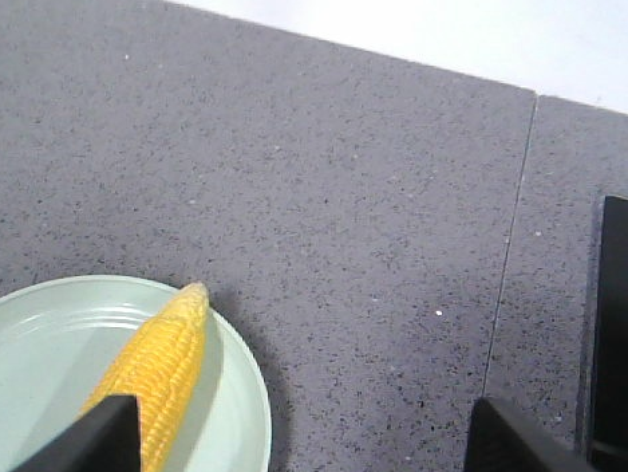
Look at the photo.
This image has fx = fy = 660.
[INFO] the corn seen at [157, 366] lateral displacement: Left: 7 cm
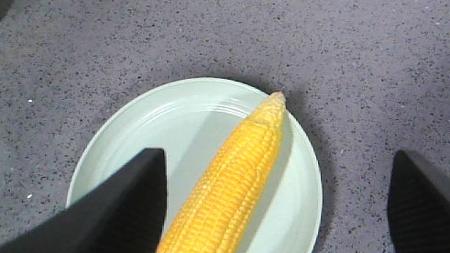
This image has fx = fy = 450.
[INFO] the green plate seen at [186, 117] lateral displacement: Left: 8 cm
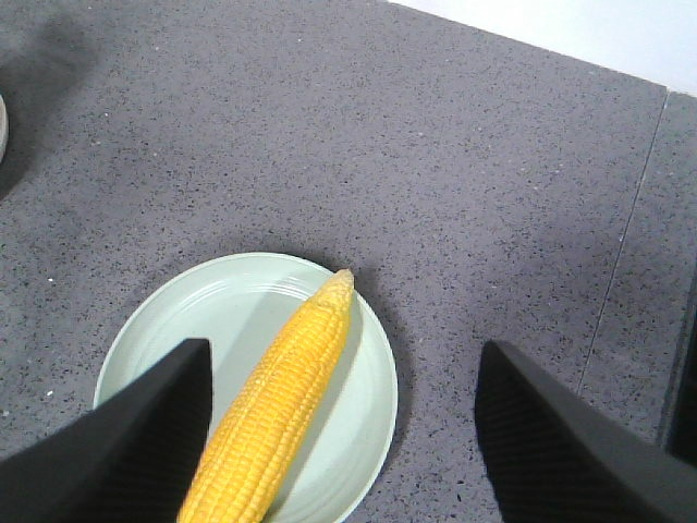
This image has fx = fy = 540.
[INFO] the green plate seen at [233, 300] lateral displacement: Left: 8 cm
